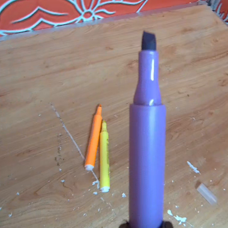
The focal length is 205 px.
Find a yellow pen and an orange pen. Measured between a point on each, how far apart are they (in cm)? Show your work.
Yellow pen: pixel (104, 157), depth ≈ 34.8 cm
Orange pen: pixel (93, 137), depth ≈ 36.3 cm
Offset across the image ≈ 3.7 cm
Depth offset = 36.3 - 34.8 = 1.5 cm
Straight-line distance = sqrt(offset across the image^2 + depth offset^2) = sqrt(3.7^2 + 1.5^2) = 4.0 cm
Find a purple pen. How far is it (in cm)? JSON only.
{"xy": [147, 163], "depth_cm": 8.0}
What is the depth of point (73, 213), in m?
0.31
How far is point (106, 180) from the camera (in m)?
0.33
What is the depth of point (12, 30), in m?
0.48
